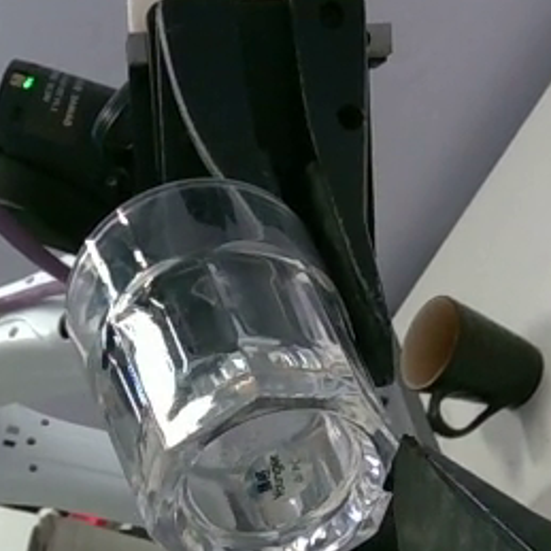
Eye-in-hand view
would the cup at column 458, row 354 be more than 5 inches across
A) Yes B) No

B

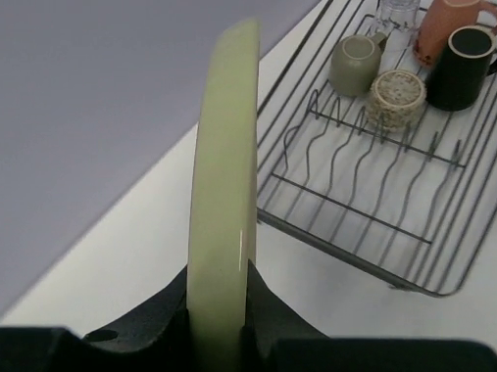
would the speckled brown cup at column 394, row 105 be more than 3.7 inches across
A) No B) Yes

A

